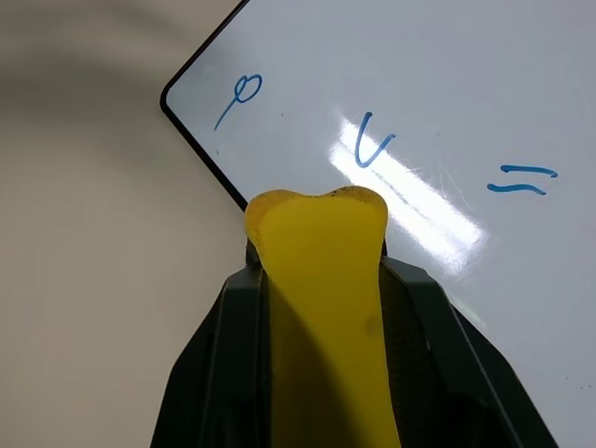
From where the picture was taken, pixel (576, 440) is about 15.1 centimeters away.
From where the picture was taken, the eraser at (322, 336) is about 8.8 centimeters away.
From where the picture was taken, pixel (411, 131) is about 20.2 centimeters away.
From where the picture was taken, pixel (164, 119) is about 27.1 centimeters away.
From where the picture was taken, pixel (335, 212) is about 10.0 centimeters away.
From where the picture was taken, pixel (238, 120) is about 24.2 centimeters away.
